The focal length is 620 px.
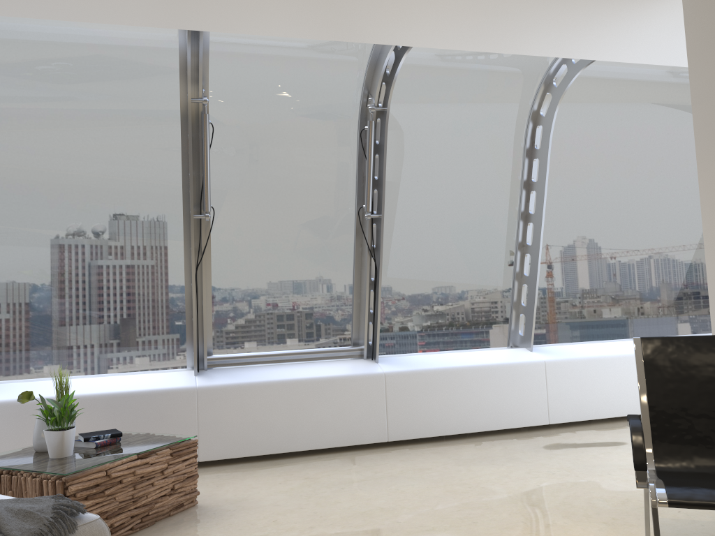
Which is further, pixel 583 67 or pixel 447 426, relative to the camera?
pixel 447 426

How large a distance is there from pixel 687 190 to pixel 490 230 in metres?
2.24

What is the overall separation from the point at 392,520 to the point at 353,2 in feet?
9.52

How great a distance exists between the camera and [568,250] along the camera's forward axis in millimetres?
6109

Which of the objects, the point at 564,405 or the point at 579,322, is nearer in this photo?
the point at 564,405

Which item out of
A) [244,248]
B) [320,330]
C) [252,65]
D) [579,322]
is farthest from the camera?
[579,322]

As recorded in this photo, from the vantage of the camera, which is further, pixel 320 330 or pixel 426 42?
pixel 320 330

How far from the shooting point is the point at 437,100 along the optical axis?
536cm

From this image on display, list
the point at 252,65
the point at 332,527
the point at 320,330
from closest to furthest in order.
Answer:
the point at 332,527 → the point at 252,65 → the point at 320,330

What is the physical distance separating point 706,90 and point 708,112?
12 centimetres

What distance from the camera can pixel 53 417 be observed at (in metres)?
3.38

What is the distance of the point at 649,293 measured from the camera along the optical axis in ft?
21.3

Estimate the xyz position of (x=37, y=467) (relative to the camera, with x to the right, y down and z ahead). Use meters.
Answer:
(-1.65, 1.03, 3.19)

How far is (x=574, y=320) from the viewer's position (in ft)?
20.7

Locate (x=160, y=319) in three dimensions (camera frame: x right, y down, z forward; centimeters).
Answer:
(-164, 43, 517)

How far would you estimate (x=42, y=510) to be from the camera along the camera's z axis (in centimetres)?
224

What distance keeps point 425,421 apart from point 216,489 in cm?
191

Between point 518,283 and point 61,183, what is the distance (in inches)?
162

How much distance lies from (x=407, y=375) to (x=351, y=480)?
4.17 ft

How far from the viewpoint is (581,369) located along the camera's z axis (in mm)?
5748

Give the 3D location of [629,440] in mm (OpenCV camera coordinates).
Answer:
(2216, 1408, 5046)

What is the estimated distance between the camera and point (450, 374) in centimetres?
540

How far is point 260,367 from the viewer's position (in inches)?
206
